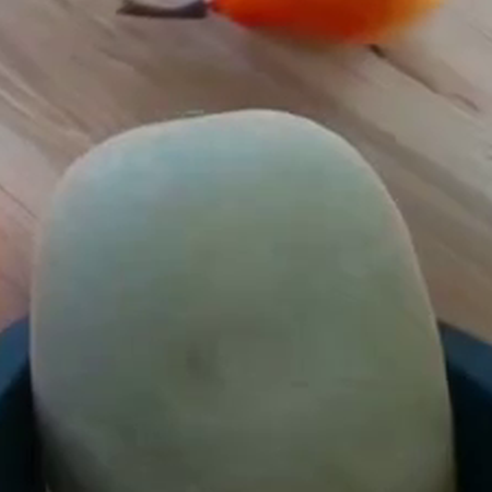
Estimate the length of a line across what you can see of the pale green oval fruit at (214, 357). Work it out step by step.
Real size: about 4.4 cm
Endpoints: (33, 357), (440, 357)
Size in pixels = 440 - 33 = 407 px
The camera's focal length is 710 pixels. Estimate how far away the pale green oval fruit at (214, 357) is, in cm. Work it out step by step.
Depth = focal length * real size / size in pixels = 710 * 4.4 / 407 = 7.7 cm
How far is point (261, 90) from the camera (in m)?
0.118
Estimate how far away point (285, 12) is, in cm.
10.4
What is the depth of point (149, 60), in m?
0.120
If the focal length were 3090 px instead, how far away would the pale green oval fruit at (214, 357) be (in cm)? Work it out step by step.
Depth = focal length * real size / size in pixels = 3090 * 4.4 / 407 = 33.4 cm
